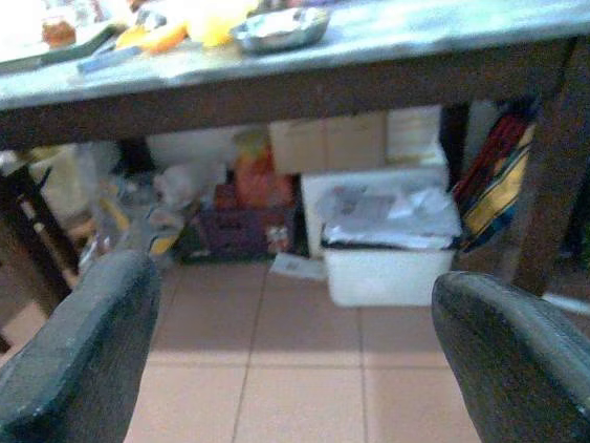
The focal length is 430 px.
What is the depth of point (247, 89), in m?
0.60
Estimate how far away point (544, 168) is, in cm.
60.3
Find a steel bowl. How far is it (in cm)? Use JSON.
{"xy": [289, 28], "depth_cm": 55.2}
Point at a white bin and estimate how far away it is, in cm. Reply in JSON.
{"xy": [366, 277], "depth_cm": 100.8}
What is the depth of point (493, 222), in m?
1.00
